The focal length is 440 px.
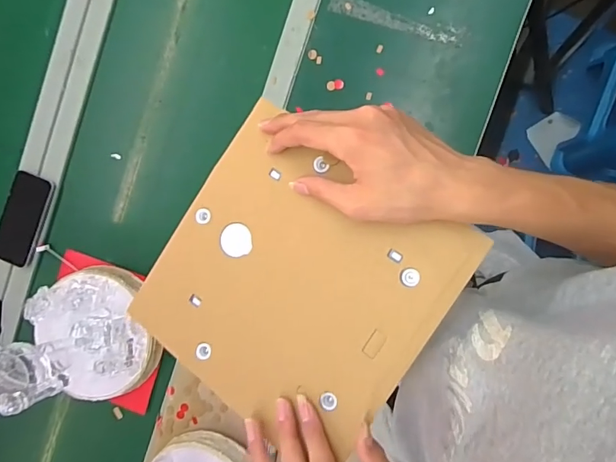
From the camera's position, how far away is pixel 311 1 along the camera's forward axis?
0.673 m

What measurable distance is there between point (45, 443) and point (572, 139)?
4.801 feet

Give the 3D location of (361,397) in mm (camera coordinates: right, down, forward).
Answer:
(39, 120, 319)

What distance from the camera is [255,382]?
13.80 inches

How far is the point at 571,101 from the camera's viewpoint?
1233mm

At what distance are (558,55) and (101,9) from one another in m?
1.017

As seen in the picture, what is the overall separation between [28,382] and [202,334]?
1.181ft

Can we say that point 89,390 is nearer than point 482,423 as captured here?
No

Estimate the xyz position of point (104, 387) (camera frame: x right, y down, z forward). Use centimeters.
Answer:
(-30.5, 23.5, 70.1)

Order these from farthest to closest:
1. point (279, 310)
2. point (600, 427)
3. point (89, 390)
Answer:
point (89, 390) > point (279, 310) > point (600, 427)

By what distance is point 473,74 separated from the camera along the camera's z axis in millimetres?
627

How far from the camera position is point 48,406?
0.925 m

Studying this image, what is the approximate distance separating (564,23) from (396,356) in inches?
43.34

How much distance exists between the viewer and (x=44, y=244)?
0.789 meters

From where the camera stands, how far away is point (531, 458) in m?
0.221

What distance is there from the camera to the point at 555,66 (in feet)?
3.606

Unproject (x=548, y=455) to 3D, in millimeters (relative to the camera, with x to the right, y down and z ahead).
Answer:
(118, 110, 211)

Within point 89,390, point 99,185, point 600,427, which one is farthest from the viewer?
point 99,185

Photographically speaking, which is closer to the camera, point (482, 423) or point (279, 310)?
point (482, 423)

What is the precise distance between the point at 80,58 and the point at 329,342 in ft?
2.282

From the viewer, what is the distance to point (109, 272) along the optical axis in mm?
755

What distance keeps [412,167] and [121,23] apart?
2.245ft

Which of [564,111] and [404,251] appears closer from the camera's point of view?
[404,251]
